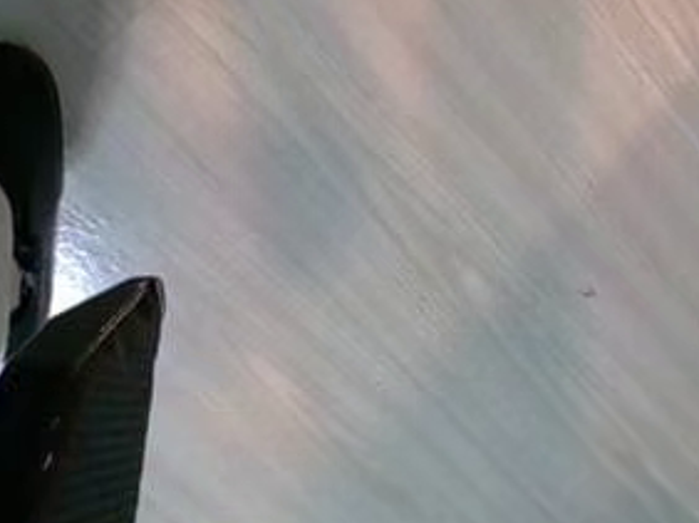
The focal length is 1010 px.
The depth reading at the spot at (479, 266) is 0.70 m.
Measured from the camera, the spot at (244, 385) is 0.68 m away.
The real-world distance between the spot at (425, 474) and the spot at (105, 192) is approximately 0.31 m.
